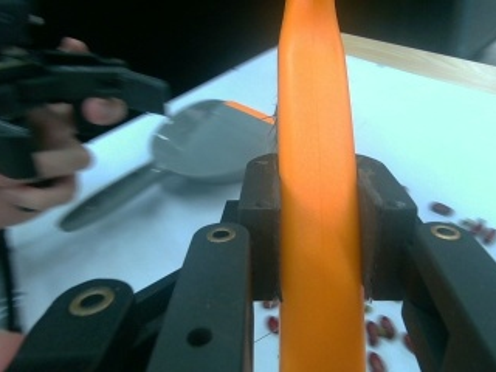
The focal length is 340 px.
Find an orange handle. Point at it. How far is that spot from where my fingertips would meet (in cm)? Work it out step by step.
Where the fingertips would meet: at (314, 205), depth ≈ 11.2 cm
Orange handle: at (321, 334), depth ≈ 7.8 cm
Ahead = object depth - fingertip depth = 7.8 - 11.2 = -3.4 cm
Right of the fingertips ≈ -0.1 cm
Down from the fingertips ≈ 2.8 cm
Total distance = √(ahead² + right² + down²) = √((-3.4)² + (-0.1)² + 2.8²) = 4.4 cm
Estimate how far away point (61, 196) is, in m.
0.237
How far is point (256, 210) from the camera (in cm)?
7.7
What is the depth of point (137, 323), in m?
0.062
